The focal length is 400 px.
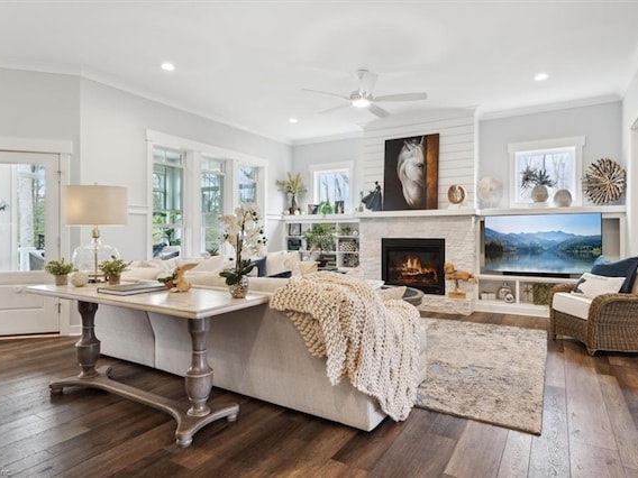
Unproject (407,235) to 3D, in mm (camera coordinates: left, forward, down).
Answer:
(-1334, 5961, -59)

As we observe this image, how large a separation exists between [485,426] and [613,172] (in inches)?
170

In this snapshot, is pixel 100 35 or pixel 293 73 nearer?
pixel 100 35

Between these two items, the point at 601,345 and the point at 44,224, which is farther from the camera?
the point at 44,224

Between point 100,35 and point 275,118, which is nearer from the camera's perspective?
point 100,35

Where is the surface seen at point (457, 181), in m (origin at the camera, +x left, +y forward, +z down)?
(-2.02, 5.71, -0.84)

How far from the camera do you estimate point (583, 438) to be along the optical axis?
2116mm

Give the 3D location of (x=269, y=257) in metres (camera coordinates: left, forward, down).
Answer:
(0.65, 5.22, 0.24)

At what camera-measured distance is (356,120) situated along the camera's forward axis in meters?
6.35

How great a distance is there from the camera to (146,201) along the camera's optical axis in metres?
5.13

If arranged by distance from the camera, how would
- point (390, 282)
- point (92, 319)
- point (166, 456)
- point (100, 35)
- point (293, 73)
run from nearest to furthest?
point (166, 456)
point (92, 319)
point (100, 35)
point (293, 73)
point (390, 282)

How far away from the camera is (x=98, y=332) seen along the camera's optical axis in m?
3.72

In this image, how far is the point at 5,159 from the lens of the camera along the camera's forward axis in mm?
4375

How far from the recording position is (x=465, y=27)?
344 centimetres

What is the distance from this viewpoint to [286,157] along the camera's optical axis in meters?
7.77

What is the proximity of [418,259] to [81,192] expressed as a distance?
14.7 ft

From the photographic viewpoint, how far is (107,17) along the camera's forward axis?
3.39m

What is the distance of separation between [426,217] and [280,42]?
320cm

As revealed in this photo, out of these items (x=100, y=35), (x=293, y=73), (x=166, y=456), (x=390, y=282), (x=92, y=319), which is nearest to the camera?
(x=166, y=456)

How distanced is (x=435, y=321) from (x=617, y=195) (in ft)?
9.15

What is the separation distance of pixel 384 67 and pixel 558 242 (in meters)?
3.20

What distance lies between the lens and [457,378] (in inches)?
117

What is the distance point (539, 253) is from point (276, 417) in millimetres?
4362
